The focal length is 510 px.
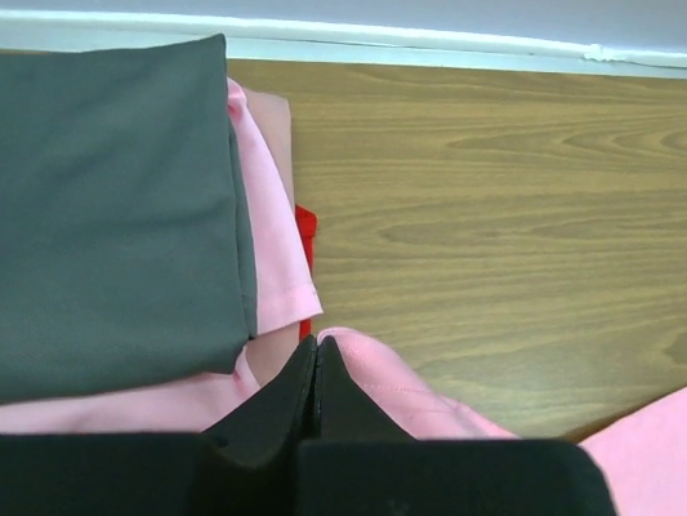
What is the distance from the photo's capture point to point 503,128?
39.4 centimetres

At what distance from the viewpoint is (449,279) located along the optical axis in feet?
1.120

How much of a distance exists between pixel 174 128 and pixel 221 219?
60 millimetres

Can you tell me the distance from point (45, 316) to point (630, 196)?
40.1 cm

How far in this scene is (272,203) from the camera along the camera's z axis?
0.284m

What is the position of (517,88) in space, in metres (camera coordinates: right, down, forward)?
(0.139, -0.135, 0.410)

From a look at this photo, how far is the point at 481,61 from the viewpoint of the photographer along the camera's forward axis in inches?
16.29

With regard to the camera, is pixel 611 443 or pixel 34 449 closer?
pixel 34 449

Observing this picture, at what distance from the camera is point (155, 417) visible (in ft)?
0.719

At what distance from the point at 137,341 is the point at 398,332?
0.171 meters

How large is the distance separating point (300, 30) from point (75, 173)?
0.222 metres

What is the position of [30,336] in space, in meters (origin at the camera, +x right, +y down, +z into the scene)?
(-0.122, 0.030, 0.193)

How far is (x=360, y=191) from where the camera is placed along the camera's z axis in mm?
352

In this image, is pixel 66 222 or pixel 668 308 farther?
pixel 668 308

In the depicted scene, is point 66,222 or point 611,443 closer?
point 66,222

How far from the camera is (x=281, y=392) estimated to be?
9.8cm

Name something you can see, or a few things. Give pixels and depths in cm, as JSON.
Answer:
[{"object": "folded dark grey tee", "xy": [66, 214], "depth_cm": 22.4}]

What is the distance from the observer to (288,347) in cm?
27.1
